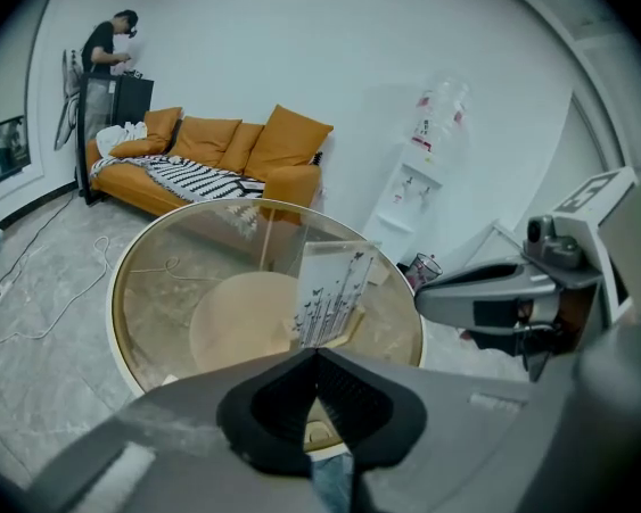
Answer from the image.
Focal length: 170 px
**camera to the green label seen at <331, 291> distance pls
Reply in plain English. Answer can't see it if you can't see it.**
can't see it

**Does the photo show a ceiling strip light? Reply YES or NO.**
NO

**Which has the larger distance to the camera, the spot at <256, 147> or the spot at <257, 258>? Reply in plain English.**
Checking the spot at <256, 147> against the spot at <257, 258>, the farther from the camera turns out to be the spot at <256, 147>.

